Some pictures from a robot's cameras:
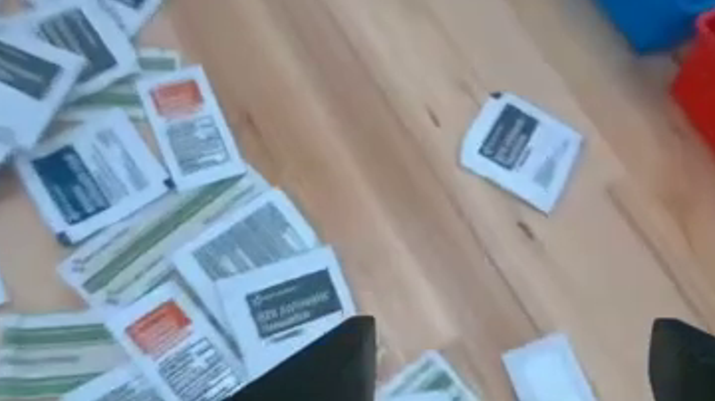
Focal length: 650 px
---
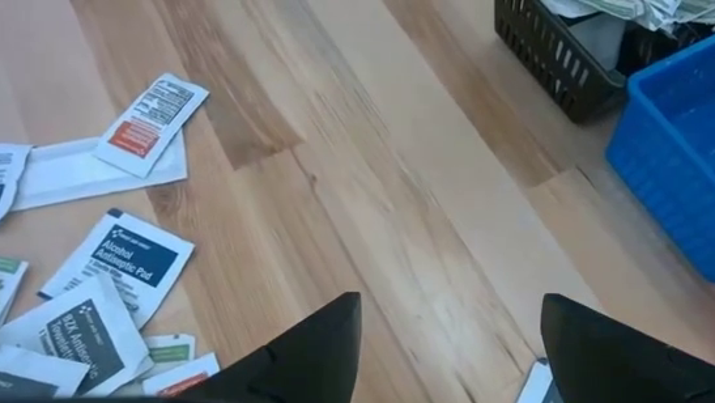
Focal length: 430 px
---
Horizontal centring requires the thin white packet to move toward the right.
